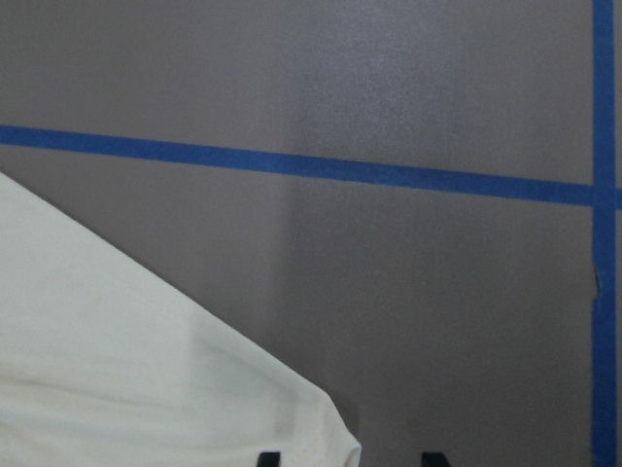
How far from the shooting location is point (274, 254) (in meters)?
0.204

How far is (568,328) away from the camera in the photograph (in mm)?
190

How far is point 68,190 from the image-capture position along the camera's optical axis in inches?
8.54

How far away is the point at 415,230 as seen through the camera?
0.667ft

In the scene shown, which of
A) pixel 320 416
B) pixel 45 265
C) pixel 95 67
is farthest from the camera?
pixel 95 67

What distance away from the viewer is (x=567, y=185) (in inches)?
8.02

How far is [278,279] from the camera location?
0.202m

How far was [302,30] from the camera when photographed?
22.9 centimetres

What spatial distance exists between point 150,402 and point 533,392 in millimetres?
160

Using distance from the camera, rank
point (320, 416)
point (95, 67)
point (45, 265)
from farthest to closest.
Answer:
point (95, 67) → point (45, 265) → point (320, 416)

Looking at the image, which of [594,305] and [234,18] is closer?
[594,305]

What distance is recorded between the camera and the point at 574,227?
200mm

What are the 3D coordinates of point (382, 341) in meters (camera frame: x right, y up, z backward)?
(0.030, -0.047, -0.194)

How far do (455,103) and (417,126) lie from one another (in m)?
0.022

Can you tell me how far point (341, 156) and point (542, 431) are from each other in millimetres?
145

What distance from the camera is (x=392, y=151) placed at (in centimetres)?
21.2

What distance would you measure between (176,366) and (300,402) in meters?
0.056

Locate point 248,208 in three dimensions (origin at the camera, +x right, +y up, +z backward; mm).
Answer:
(-30, 11, -210)

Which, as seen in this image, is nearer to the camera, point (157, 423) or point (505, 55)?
point (157, 423)

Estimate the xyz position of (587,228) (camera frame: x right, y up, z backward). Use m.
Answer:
(0.122, 0.002, -0.199)

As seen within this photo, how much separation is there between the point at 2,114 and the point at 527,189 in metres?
0.260

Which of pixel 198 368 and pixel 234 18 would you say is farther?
pixel 234 18

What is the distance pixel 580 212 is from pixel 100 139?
22.9 cm
